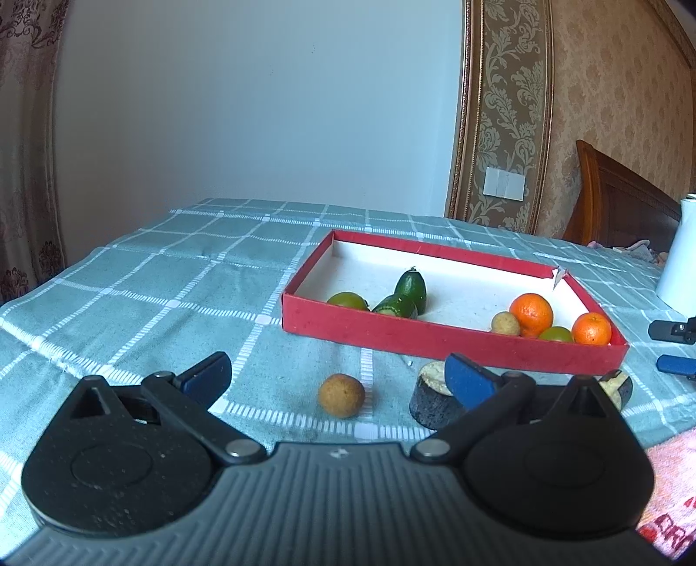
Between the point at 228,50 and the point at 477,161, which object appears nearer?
the point at 228,50

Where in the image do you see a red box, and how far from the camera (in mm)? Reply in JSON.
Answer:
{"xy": [435, 338], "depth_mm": 223}

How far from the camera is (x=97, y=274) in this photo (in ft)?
1.00

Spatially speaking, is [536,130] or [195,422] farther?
[536,130]

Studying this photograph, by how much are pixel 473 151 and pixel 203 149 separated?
76.8 centimetres

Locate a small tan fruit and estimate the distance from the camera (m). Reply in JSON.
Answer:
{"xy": [506, 323], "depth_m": 0.245}

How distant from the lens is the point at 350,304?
0.24 metres

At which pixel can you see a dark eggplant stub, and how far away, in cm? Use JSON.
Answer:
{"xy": [431, 401], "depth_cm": 16.5}

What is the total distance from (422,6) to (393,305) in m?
0.95

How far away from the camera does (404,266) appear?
392 mm

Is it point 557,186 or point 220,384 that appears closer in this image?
point 220,384

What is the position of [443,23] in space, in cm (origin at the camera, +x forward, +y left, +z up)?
(70.2, -31.0, 74.5)

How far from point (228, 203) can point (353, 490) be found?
71.4cm

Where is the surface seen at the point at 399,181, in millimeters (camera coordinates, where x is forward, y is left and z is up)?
(904, -178, 275)

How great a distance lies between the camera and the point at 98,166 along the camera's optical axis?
2.364 ft

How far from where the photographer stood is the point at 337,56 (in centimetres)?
74.4

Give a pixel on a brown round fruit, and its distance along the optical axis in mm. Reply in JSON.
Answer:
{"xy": [342, 395], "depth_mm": 169}

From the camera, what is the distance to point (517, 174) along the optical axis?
0.91 meters

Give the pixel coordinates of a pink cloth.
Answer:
[670,479]

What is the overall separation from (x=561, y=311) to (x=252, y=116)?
0.83 meters

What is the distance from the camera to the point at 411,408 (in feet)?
0.59

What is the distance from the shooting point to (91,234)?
789 millimetres
